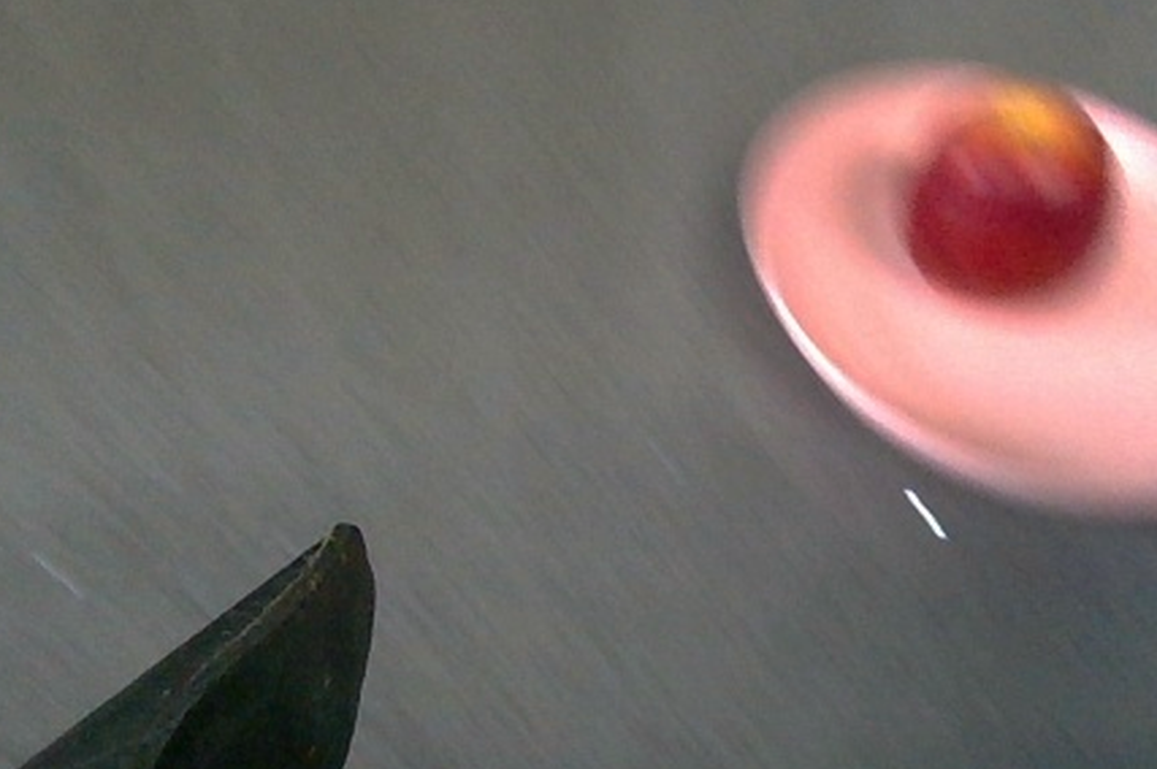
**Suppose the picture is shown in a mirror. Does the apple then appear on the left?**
yes

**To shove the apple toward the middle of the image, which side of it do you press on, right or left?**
right

